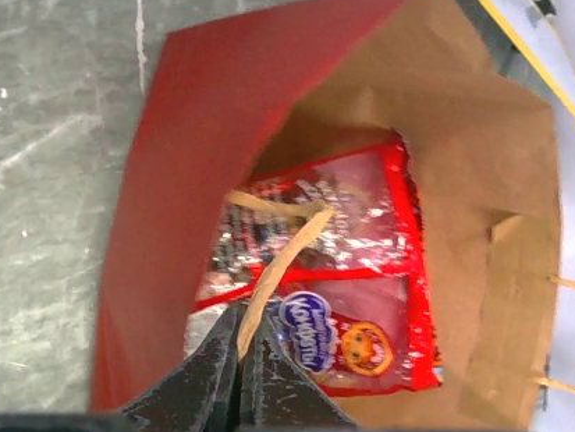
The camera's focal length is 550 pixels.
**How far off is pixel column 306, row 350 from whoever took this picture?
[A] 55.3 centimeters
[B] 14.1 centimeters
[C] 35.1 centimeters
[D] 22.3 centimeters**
[C] 35.1 centimeters

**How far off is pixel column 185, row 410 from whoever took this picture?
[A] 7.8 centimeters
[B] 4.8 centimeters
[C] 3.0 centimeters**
[A] 7.8 centimeters

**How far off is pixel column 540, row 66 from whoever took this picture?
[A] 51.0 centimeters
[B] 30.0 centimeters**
[A] 51.0 centimeters

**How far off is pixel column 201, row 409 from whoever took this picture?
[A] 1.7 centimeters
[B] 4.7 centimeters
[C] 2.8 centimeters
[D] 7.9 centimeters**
[D] 7.9 centimeters

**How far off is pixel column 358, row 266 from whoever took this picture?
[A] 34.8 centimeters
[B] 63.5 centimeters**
[A] 34.8 centimeters

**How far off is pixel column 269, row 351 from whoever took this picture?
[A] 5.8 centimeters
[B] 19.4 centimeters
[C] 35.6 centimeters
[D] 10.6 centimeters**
[D] 10.6 centimeters

